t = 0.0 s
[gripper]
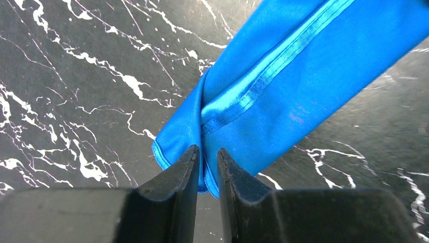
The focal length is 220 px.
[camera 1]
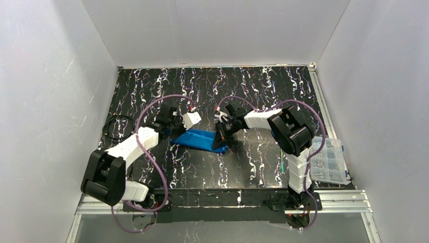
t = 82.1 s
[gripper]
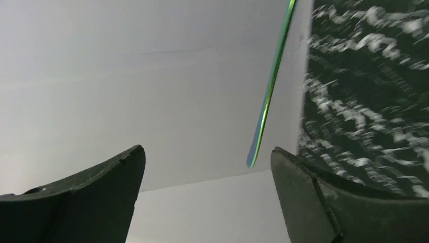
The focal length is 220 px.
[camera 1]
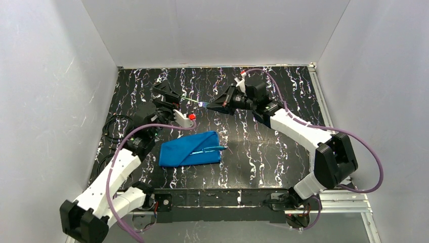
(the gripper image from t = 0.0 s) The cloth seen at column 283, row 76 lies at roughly 15 centimeters from the camera.
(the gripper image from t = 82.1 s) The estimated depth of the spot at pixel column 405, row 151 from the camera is 33 centimeters.
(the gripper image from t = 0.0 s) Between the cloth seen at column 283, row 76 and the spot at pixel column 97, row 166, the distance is 23 centimeters.
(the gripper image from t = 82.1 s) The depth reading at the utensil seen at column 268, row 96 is 61 centimeters.
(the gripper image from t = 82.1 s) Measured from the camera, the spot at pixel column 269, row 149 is 69 centimeters away.
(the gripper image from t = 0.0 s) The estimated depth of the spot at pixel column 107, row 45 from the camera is 21 centimeters.
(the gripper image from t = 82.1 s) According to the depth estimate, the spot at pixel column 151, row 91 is 56 centimeters from the camera.
